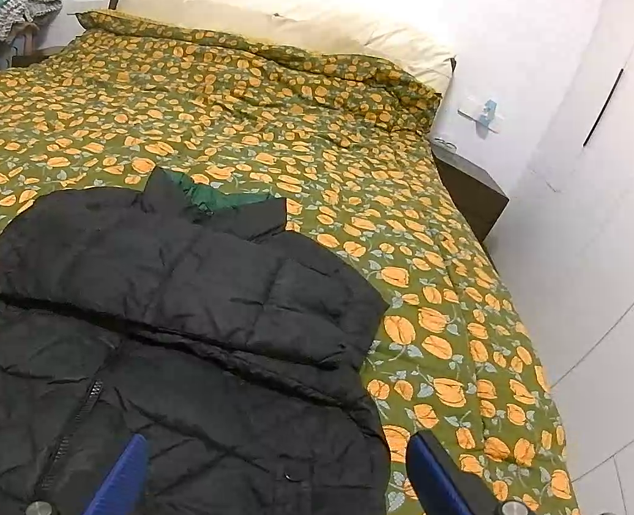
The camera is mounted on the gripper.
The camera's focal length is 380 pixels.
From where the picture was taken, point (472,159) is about 1.84 metres away.
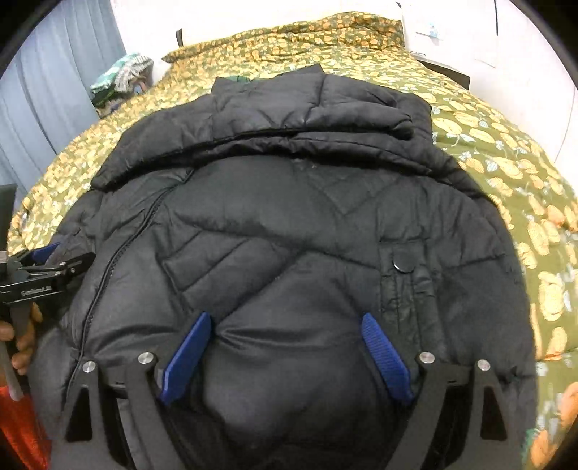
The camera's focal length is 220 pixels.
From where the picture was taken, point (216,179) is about 0.16 metres away.
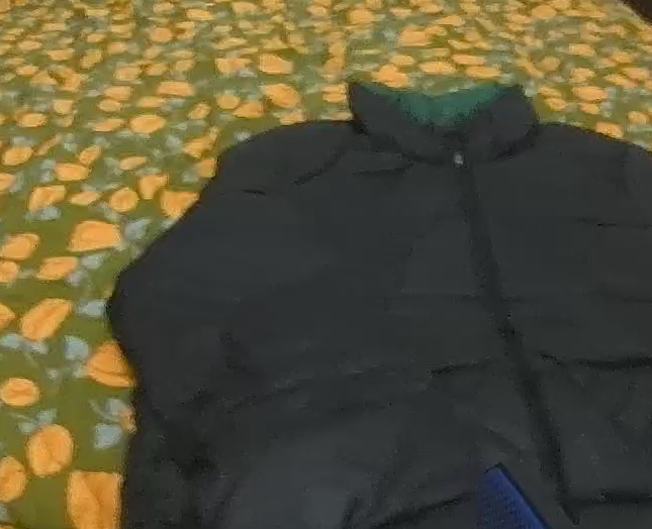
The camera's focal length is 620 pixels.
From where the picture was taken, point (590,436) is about 0.35 metres away.
